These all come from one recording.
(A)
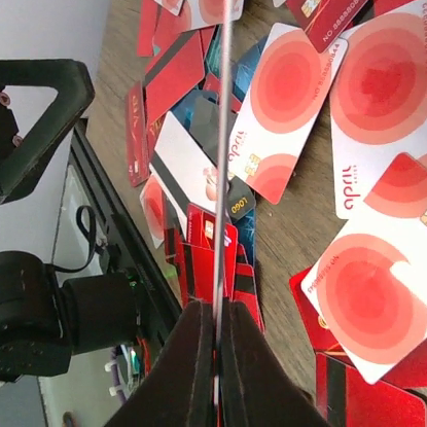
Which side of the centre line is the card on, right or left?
right
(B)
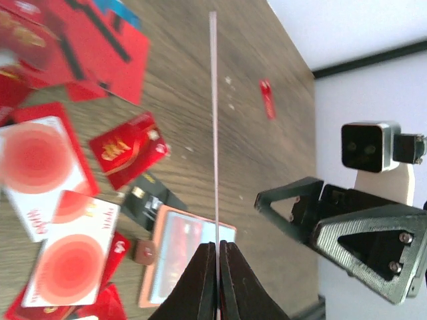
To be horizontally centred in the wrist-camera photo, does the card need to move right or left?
right
